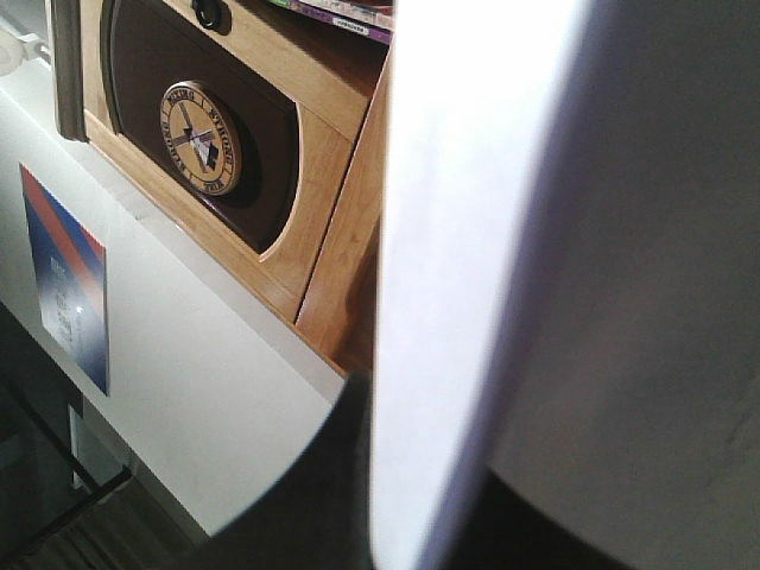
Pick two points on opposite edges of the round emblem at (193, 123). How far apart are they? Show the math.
True span: about 15.7 cm
Opposite edges: (174, 84), (228, 191)
Span in pixels = sqrt((228 - 174)^2 + (191 - 84)^2) = 120 px
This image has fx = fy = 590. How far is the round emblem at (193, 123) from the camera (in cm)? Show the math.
Depth = focal length * true span / span in pixels = 590 * 15.7 / 120 = 77.2 cm
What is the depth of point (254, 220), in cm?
81.3
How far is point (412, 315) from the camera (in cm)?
6.6
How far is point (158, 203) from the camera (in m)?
0.96
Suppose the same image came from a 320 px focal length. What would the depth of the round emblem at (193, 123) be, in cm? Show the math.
Depth = focal length * true span / span in pixels = 320 * 15.7 / 120 = 41.9 cm
